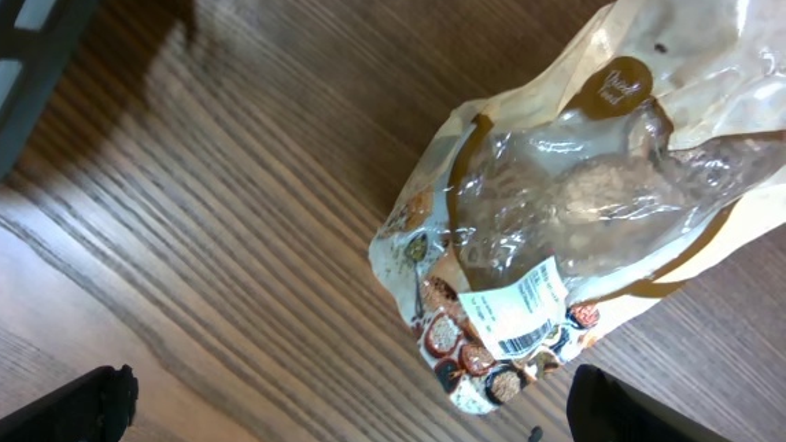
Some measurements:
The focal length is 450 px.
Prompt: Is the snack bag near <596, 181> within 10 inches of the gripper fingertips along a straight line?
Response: yes

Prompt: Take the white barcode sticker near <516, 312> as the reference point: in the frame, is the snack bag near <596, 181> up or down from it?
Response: up

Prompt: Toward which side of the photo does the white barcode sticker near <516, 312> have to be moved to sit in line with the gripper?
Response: left

